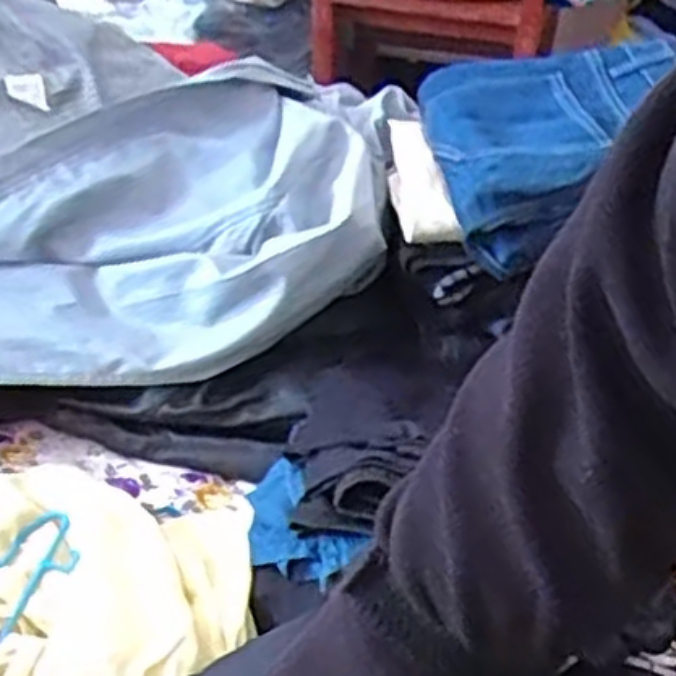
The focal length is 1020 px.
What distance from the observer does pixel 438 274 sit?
3.198 feet

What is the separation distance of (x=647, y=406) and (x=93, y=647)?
0.544 meters

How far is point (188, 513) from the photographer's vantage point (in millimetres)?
882

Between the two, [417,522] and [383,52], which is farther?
[383,52]

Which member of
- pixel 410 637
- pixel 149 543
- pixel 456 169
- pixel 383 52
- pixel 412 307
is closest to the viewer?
pixel 410 637

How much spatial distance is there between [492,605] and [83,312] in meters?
0.666

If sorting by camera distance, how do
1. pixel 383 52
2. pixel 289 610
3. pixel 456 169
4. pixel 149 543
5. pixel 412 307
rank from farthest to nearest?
pixel 383 52
pixel 412 307
pixel 456 169
pixel 149 543
pixel 289 610

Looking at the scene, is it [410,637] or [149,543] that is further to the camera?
[149,543]

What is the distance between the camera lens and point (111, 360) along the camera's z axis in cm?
93.6

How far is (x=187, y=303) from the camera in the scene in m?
0.949

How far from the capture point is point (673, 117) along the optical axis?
12.97 inches

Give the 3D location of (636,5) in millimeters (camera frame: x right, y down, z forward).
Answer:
(548, -608, 1945)

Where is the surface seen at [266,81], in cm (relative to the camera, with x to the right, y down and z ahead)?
(-7.6, -26.9, 109.6)

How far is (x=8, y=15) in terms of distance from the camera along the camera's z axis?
40.97 inches

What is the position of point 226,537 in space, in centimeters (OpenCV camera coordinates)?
(-9.6, 17.0, 85.6)

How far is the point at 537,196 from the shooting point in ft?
2.936

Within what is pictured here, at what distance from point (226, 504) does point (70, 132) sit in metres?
0.404

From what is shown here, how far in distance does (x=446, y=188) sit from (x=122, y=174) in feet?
1.058

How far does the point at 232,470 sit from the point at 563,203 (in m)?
0.381

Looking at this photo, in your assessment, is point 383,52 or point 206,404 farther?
point 383,52

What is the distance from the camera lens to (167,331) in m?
0.946

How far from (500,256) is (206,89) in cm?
36.1

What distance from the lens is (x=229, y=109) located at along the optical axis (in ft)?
3.486
